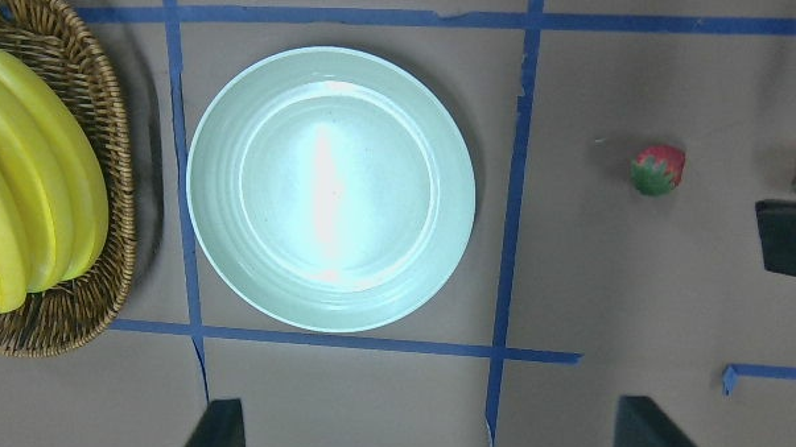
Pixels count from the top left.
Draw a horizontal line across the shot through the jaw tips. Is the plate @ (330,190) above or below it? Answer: above
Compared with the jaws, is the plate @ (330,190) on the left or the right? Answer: left
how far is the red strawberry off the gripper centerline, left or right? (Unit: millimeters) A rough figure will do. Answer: 154 right
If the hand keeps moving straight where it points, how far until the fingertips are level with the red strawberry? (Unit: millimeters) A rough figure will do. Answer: 245
